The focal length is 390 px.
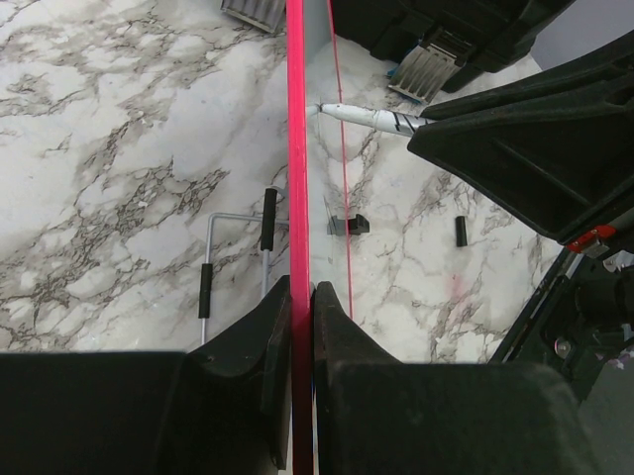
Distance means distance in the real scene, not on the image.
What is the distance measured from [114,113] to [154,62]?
0.072m

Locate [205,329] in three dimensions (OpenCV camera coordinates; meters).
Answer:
(-0.108, 0.082, 0.366)

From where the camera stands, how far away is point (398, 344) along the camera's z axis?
1.451ft

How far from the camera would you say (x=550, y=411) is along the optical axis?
32mm

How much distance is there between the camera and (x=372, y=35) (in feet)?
1.586

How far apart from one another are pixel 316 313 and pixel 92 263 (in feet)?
1.016

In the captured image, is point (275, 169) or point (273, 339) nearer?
point (273, 339)

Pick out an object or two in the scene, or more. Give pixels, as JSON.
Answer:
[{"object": "wire stand", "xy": [267, 223]}]

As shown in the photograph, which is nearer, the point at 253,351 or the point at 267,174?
the point at 253,351

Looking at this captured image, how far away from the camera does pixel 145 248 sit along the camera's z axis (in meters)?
0.362

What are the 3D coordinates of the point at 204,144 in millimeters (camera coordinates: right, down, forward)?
(-120, -102, 404)

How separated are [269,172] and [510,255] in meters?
0.352

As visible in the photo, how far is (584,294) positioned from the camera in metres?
0.544

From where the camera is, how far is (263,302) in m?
0.115

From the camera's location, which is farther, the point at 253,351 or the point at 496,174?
the point at 496,174

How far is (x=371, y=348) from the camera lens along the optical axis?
84mm

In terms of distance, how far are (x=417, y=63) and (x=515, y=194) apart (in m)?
0.362

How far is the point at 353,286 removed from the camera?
0.436 meters
